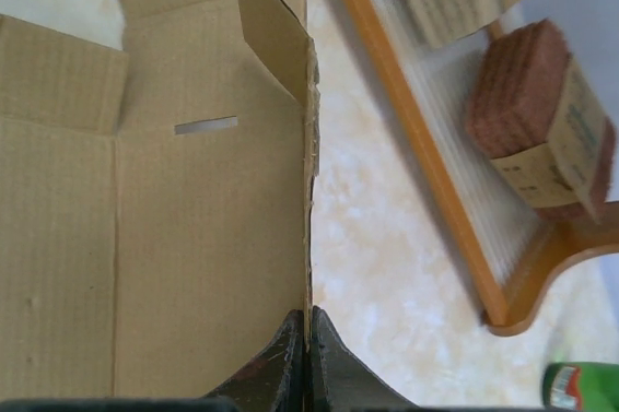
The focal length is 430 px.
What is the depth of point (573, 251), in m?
0.393
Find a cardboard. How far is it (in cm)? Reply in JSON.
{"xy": [553, 174], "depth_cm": 34.5}
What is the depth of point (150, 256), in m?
0.180
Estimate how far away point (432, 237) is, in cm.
34.3
